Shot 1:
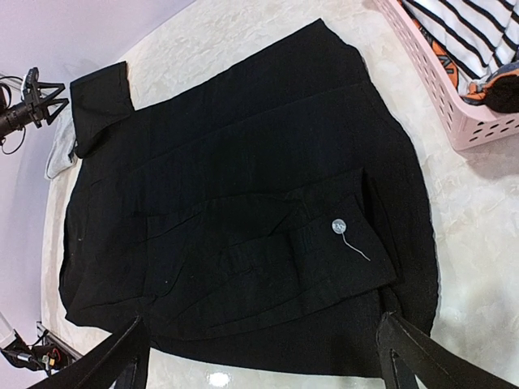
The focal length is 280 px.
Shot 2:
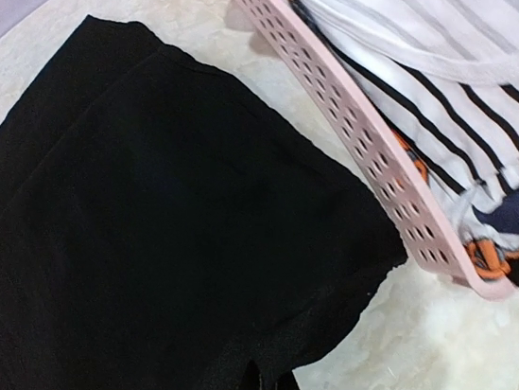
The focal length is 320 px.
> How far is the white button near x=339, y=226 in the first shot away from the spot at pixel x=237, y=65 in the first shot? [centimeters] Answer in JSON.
{"value_cm": 25.6}
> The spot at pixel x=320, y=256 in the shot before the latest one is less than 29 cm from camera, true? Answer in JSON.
{"value": true}
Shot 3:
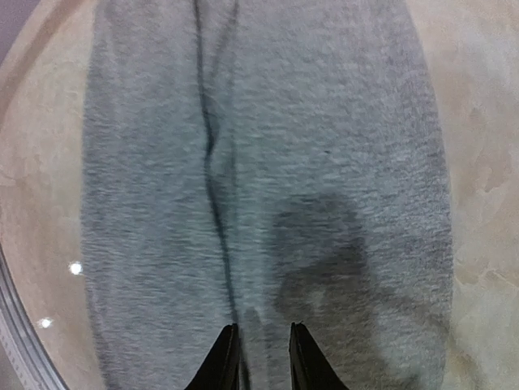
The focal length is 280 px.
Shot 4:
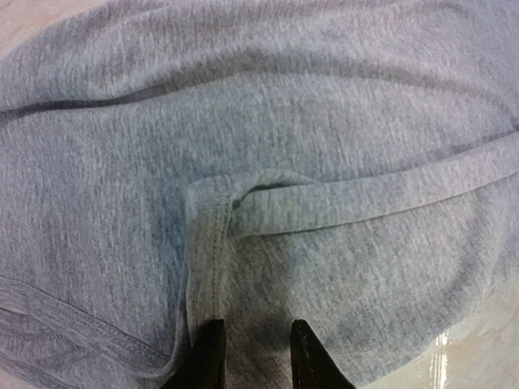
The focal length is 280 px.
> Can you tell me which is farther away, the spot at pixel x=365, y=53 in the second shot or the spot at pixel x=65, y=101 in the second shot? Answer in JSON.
{"value": "spot at pixel x=65, y=101 in the second shot"}
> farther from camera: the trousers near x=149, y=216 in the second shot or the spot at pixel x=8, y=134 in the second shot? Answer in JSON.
{"value": "spot at pixel x=8, y=134 in the second shot"}
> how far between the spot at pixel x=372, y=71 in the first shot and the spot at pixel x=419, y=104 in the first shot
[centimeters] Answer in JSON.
{"value_cm": 6.0}
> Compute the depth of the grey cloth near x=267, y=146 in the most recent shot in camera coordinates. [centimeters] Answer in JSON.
{"value_cm": 10.7}
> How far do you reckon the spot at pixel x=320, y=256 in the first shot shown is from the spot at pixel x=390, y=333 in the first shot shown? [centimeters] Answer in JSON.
{"value_cm": 13.1}
